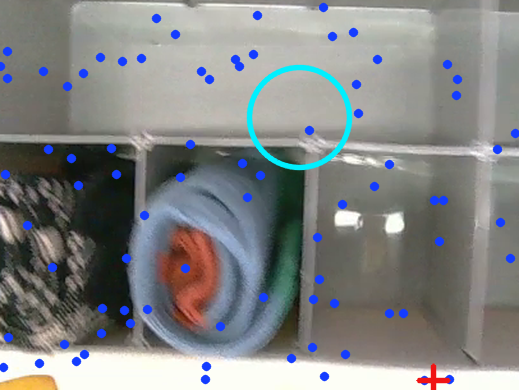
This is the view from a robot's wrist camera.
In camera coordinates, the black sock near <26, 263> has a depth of 17cm.
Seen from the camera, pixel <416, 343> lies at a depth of 19cm.
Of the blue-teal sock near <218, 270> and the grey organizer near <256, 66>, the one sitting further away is the grey organizer.
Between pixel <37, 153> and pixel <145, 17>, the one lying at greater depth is pixel <145, 17>.
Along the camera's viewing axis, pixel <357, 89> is 25cm out.
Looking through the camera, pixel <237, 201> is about 17cm away.
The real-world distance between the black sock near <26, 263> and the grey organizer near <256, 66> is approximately 14cm.
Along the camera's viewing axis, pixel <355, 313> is 24cm out.
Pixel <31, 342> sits 18cm from the camera.
